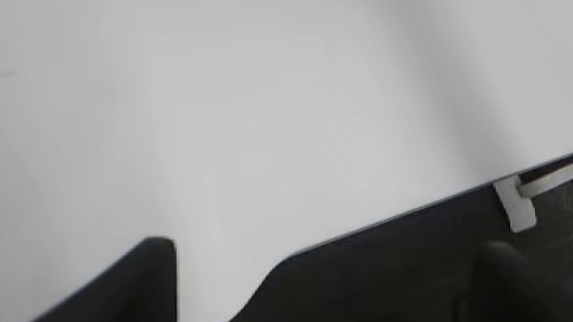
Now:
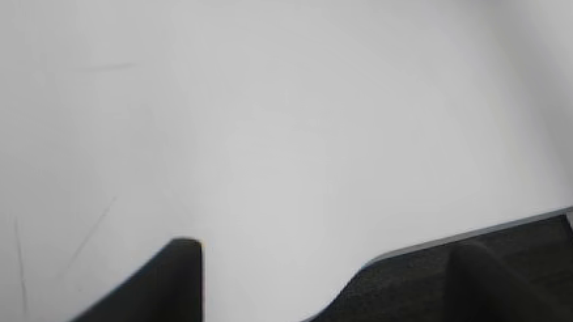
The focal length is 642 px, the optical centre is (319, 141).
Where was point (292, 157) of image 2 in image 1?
[196, 161]
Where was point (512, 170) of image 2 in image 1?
[417, 156]
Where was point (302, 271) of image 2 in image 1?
[212, 279]
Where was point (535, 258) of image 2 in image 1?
hidden
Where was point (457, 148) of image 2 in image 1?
[363, 138]
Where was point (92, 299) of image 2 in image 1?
out of view
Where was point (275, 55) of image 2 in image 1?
[172, 50]
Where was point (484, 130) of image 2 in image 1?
[389, 117]
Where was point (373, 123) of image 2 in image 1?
[278, 118]
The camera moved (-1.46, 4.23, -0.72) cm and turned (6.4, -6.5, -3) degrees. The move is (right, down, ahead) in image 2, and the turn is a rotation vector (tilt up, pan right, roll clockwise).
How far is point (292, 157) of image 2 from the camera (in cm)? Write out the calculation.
In image 1: (196, 161)
Lens distortion: small
Corrected for the turn = (196, 161) rotated by (-6.4, 6.5, 3) degrees = (267, 228)
Shift in y = 228 - 157 = 71 px
Pixels from centre = 228 - 141 = 87 px
Depth = (focal length * move down - pixels from centre * move ahead) / shift = (642 * 4.23 - 87 * (-0.72)) / 71 = (2715.66 - (-62.64)) / 71 = 2778.3 / 71 = 39.1 cm
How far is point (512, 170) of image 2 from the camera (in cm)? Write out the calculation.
In image 1: (417, 156)
Lens distortion: small
Corrected for the turn = (417, 156) rotated by (-6.4, 6.5, 3) degrees = (492, 237)
Shift in y = 237 - 170 = 67 px
Pixels from centre = 237 - 141 = 96 px
Depth = (focal length * move down - pixels from centre * move ahead) / shift = (642 * 4.23 - 96 * (-0.72)) / 67 = (2715.66 - (-69.12)) / 67 = 2784.78 / 67 = 41.6 cm
